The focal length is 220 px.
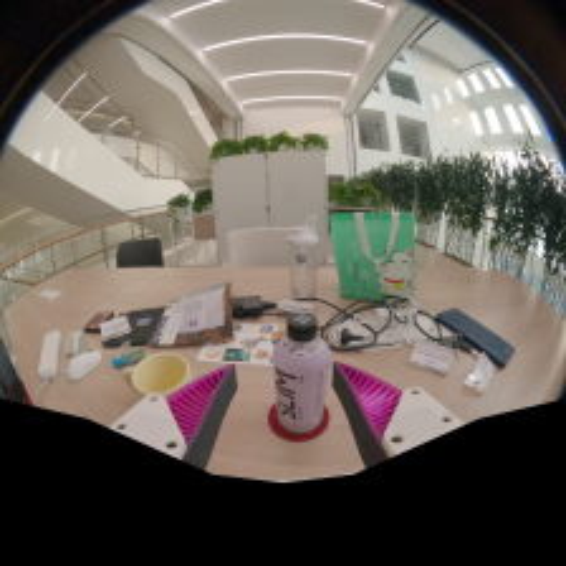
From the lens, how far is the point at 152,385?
0.265m

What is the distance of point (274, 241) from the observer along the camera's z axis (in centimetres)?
106.0

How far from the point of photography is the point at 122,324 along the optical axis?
1.508 feet

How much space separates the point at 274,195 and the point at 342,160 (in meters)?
5.019

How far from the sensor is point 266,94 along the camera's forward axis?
18.201ft

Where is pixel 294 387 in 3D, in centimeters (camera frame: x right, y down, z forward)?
(1.0, 10.9, 20.9)

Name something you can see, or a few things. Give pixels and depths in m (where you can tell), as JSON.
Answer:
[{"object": "green-tinted container", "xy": [375, 246], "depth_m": 0.566}, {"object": "yellow bowl", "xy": [160, 375], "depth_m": 0.283}, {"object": "pale worktop", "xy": [481, 405]}, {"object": "reddish printed cover", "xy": [193, 317], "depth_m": 0.527}, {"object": "clear empty-looking bottle", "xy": [307, 264]}, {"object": "dark chair", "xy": [140, 251], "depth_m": 1.421}]

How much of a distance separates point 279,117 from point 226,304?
8009 mm

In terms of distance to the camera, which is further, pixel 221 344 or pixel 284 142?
pixel 284 142

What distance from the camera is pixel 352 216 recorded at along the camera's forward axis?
22.37 inches

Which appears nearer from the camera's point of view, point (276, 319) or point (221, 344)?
point (221, 344)

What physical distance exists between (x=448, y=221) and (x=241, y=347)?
3.394 meters

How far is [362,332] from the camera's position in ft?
1.542

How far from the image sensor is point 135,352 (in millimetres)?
376

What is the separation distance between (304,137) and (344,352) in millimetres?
3101

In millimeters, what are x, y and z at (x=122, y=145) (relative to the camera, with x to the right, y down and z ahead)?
(-3357, -2830, 2877)

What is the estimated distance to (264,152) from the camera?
8.617ft

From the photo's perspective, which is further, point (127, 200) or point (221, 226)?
point (127, 200)
